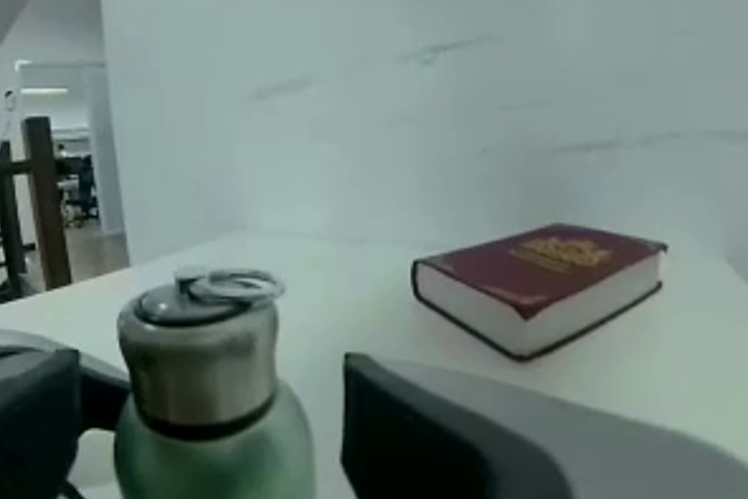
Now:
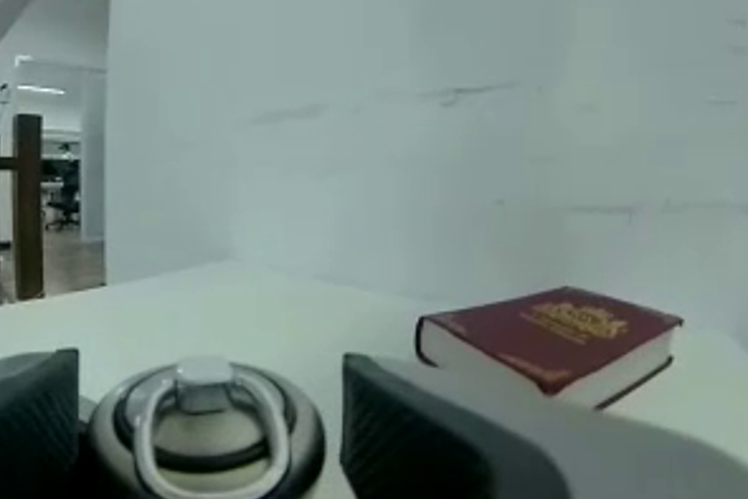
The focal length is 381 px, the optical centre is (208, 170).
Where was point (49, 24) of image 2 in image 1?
[44, 25]
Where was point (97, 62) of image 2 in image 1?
[96, 56]
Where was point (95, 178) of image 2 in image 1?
[108, 171]
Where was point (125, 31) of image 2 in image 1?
[118, 23]
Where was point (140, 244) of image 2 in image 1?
[156, 227]
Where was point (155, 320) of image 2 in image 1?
hidden
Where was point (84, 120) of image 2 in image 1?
[91, 115]
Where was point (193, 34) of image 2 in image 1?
[184, 20]
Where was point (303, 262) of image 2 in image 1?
[309, 225]
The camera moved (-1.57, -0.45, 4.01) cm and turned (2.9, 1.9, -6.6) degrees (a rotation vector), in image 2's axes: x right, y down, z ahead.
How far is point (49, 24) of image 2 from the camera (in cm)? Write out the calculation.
In image 1: (44, 25)
Lens distortion: too large to triangulate
Estimated depth ≈ 440.0 cm
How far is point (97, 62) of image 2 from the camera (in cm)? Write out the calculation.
In image 1: (96, 56)
Lens distortion: small
Corrected for the turn = (96, 56) rotated by (-2.9, -1.9, 6.6) degrees = (97, 63)
Parallax in y = 63 − 62 = 1 px, too small to triangulate
Estimated depth ≈ 479.9 cm
